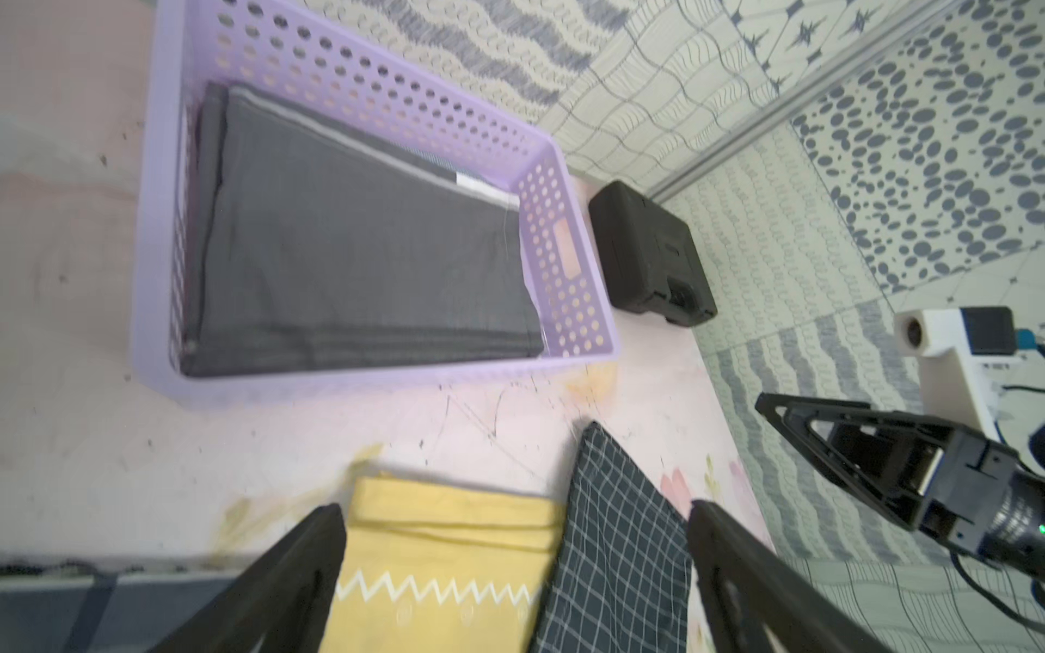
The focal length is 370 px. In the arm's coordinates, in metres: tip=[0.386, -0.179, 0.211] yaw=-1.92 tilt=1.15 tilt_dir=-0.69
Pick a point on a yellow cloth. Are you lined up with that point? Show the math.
Yellow cloth: at (448, 552)
Going straight down, the gripper lands at: (328, 549)
Error right in the picture ≈ 0.072 m
Error up in the picture ≈ -0.001 m
Picture right, in the arm's axes = (cos(yaw), sin(yaw)) = (cos(-1.92), sin(-1.92)) = (-0.342, -0.940)
Picture up, in the arm's axes = (-sin(yaw), cos(yaw)) = (0.940, -0.342)
Move = error right * picture right + error up * picture up = 0.072 * (-0.342, -0.940) + (-0.001) * (0.940, -0.342) = (-0.026, -0.067) m
Target = tip + move = (0.386, -0.179) + (-0.026, -0.067) = (0.360, -0.246) m
Distance to move = sqrt((-0.026)^2 + (-0.067)^2) = 0.072 m
Lined up (within 0.02 m)? 0.072 >= 0.02, so no
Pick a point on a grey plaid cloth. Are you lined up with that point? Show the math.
Grey plaid cloth: at (618, 592)
Going straight down, the gripper lands at: (328, 549)
Error right in the picture ≈ 0.255 m
Error up in the picture ≈ -0.027 m
Picture right, in the arm's axes = (cos(yaw), sin(yaw)) = (cos(-1.92), sin(-1.92)) = (-0.342, -0.940)
Picture up, in the arm's axes = (-sin(yaw), cos(yaw)) = (0.940, -0.342)
Move = error right * picture right + error up * picture up = 0.255 * (-0.342, -0.940) + (-0.027) * (0.940, -0.342) = (-0.113, -0.230) m
Target = tip + move = (0.386, -0.179) + (-0.113, -0.230) = (0.273, -0.409) m
Distance to move = sqrt((-0.113)^2 + (-0.230)^2) = 0.256 m
Lined up (within 0.02 m)? 0.256 >= 0.02, so no
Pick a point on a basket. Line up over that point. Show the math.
Basket: at (266, 44)
Going straight down, the gripper lands at: (328, 549)
Error right in the picture ≈ -0.135 m
Error up in the picture ≈ 0.288 m
Picture right, in the arm's axes = (cos(yaw), sin(yaw)) = (cos(-1.92), sin(-1.92)) = (-0.342, -0.940)
Picture up, in the arm's axes = (-sin(yaw), cos(yaw)) = (0.940, -0.342)
Move = error right * picture right + error up * picture up = -0.135 * (-0.342, -0.940) + 0.288 * (0.940, -0.342) = (0.317, 0.028) m
Target = tip + move = (0.386, -0.179) + (0.317, 0.028) = (0.703, -0.151) m
Distance to move = sqrt(0.317^2 + 0.028^2) = 0.318 m
Lined up already (within 0.02 m)? 0.318 >= 0.02, so no
